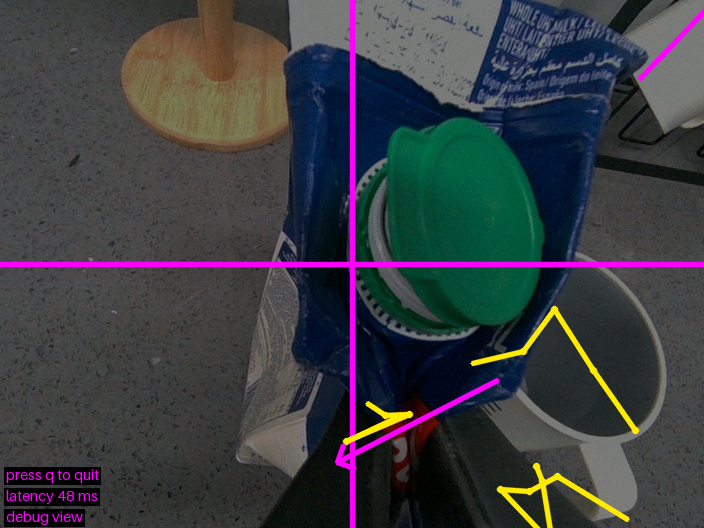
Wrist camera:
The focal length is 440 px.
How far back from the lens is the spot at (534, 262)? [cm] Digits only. 7.0
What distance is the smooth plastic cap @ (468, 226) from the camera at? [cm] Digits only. 6.5
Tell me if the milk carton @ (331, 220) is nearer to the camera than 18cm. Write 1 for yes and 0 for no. 1
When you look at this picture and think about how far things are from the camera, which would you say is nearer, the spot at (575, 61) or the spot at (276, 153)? spot at (575, 61)
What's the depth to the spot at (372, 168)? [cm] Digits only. 7.5
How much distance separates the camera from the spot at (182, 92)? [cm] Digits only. 30.2
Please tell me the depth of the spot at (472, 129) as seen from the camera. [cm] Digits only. 6.7
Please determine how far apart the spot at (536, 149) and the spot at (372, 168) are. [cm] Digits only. 3.1
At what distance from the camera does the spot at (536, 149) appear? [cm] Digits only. 8.0
